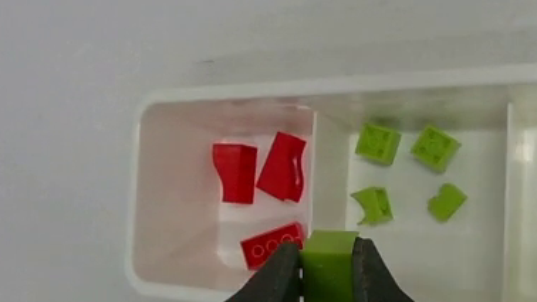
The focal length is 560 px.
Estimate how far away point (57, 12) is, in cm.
39.7
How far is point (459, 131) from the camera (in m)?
0.265
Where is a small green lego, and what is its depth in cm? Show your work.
Position in the image: (435, 146)
Opposite edges: (417, 138), (451, 159)
Size in the image = √((451 − 417)² + (159 − 138)²) = 40 px
Real size ≈ 1.9 cm
Distance from the camera = focal length × real size ÷ size in the image = 560 × 1.9 ÷ 40 = 26.6 cm
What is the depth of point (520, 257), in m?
0.250
